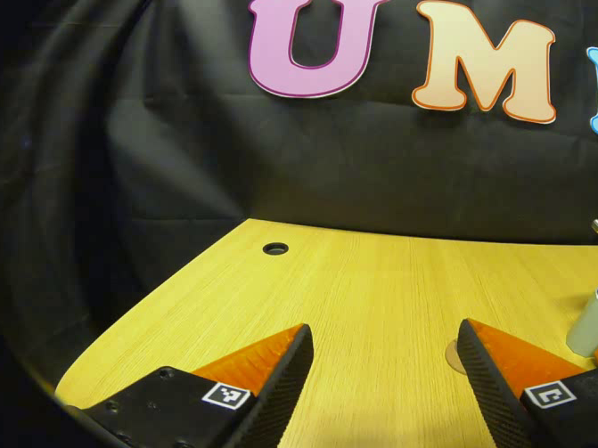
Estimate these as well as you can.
Q: Which is more close to camera, the spot at pixel 168,329 or the spot at pixel 476,216?
[a] the spot at pixel 168,329
[b] the spot at pixel 476,216
A: [a] the spot at pixel 168,329
Q: How far apart, point to point, are the spot at pixel 267,369 and the spot at pixel 592,119?
[a] 17.1 inches
[b] 9.4 inches
[c] 31.3 inches
[d] 5.1 inches
A: [c] 31.3 inches
Q: Tell me the distance from the viewpoint to the spot at pixel 592,119.
[a] 13.7 inches
[b] 7.7 inches
A: [a] 13.7 inches
